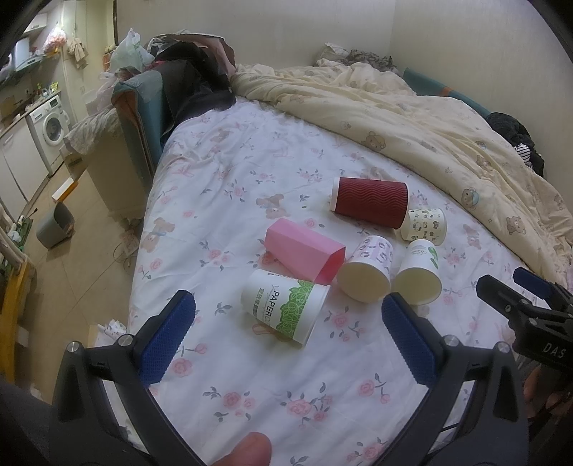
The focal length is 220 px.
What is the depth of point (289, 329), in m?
0.201
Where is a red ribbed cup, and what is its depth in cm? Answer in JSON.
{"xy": [380, 203], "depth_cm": 32.7}
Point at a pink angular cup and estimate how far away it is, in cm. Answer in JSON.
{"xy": [313, 256], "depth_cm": 24.7}
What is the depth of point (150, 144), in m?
0.416
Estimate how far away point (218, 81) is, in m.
0.870
